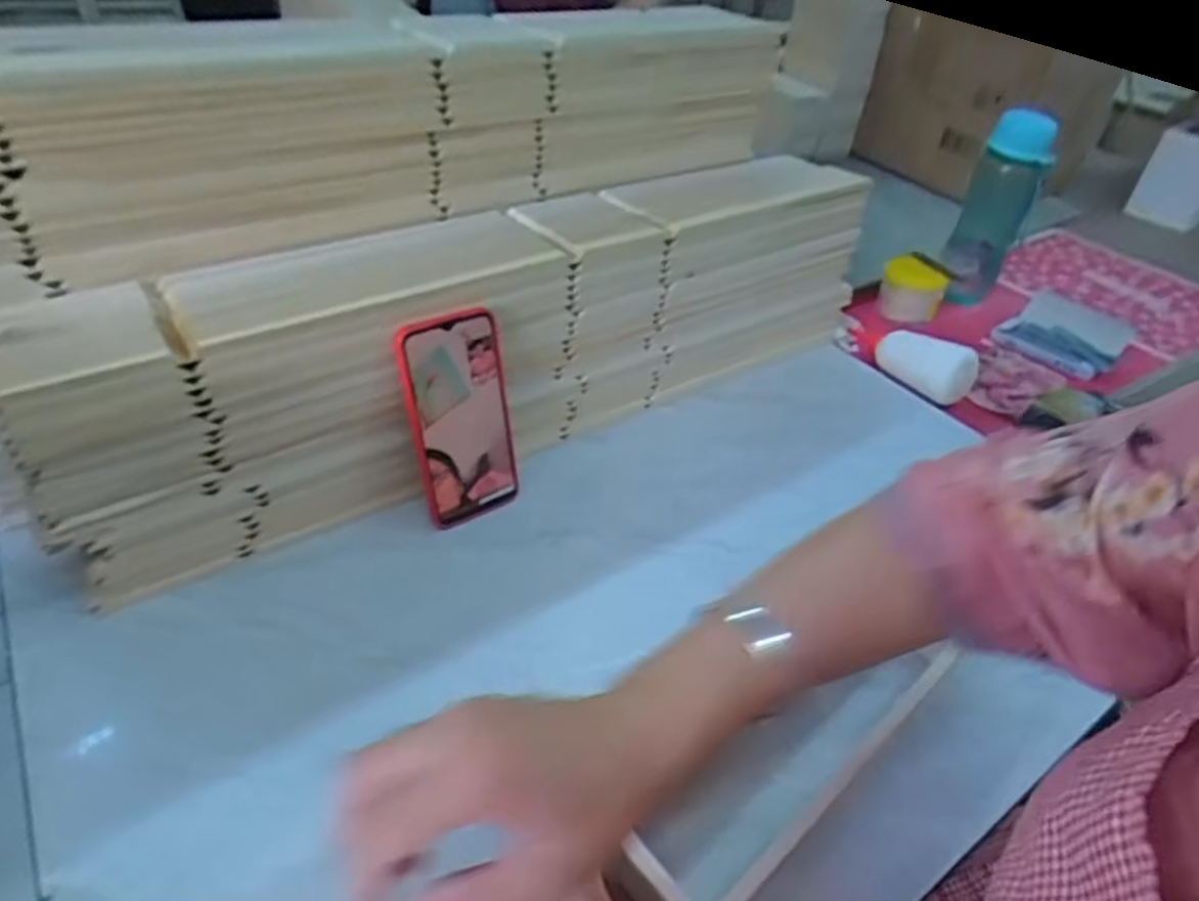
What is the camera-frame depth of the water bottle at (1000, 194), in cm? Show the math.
Edges: (1036, 109), (955, 304)
True size across the line of sight ≈ 27.0 cm
Size in pixels = √((1036 − 955)² + (304 − 109)²) = 211 px
Focal length ≈ 730 px
Depth = focal length × true size / size in pixels = 730 × 27.0 / 211 = 93.4 cm
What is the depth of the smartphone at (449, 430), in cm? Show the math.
Edges: (441, 315), (480, 514)
True size across the line of sight ≈ 15.5 cm
Size in pixels = √((480 − 441)² + (514 − 315)²) = 203 px
Depth = focal length × true size / size in pixels = 730 × 15.5 / 203 = 55.7 cm
